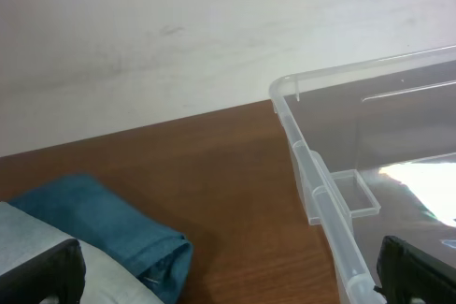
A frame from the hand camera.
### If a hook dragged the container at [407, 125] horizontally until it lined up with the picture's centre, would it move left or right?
left

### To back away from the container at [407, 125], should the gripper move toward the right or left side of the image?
left

